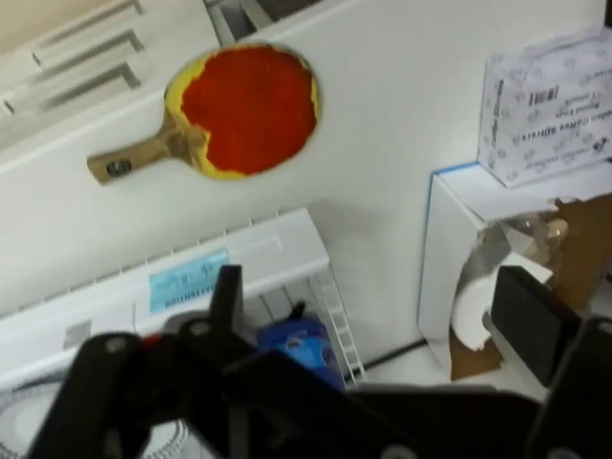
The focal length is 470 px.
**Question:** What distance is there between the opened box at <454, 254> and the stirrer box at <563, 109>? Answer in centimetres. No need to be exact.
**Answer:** 20 centimetres

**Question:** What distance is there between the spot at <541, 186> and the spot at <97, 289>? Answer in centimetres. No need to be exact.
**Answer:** 53 centimetres

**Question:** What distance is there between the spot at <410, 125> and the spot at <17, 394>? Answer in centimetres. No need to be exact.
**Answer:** 56 centimetres

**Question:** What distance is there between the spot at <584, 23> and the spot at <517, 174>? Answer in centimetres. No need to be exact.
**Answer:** 17 centimetres

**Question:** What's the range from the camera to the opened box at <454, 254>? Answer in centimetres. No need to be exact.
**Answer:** 59 centimetres

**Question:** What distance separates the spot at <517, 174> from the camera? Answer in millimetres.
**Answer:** 555 millimetres

